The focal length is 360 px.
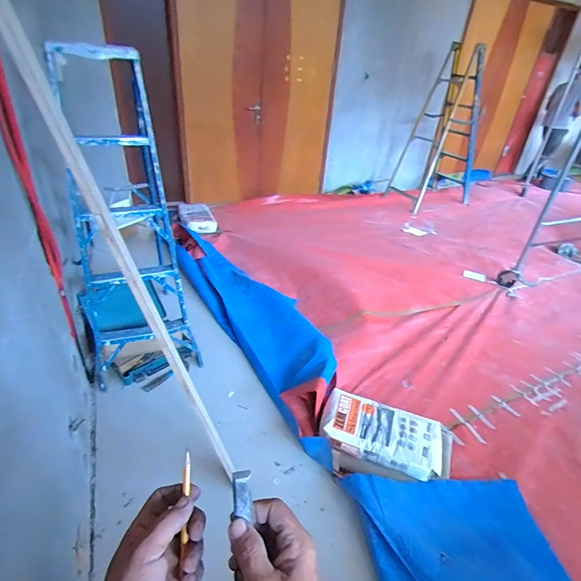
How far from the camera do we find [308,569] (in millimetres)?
320

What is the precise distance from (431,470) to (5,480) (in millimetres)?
1448

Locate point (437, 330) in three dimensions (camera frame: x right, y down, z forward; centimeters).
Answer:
(97.3, 26.6, 241.4)

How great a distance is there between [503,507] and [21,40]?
6.531 ft

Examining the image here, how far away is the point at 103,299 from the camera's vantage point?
1.701 metres

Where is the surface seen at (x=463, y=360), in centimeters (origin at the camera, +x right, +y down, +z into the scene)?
(106.1, 42.9, 223.9)

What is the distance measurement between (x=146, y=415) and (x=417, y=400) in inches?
54.47

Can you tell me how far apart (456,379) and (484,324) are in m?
0.667

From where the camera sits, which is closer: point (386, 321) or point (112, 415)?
point (112, 415)

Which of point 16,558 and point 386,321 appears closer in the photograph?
point 16,558

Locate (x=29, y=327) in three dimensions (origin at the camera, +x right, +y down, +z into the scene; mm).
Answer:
(-799, 113, 1118)

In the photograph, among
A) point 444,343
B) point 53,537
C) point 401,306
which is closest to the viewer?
point 53,537

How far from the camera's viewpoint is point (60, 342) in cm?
132.9

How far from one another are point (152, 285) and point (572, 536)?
2.310 m

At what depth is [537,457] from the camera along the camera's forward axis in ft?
5.524

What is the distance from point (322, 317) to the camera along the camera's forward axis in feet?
7.641

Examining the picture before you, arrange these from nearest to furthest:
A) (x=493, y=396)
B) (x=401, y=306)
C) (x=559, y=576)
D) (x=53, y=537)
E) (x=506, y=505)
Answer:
(x=53, y=537)
(x=559, y=576)
(x=506, y=505)
(x=493, y=396)
(x=401, y=306)

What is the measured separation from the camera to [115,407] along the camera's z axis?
174.1 centimetres

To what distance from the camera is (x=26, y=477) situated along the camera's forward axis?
2.672 feet

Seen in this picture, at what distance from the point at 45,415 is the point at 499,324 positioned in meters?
2.643

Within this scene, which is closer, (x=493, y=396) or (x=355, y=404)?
(x=355, y=404)

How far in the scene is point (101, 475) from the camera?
4.855 feet

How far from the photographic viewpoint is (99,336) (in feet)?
6.062
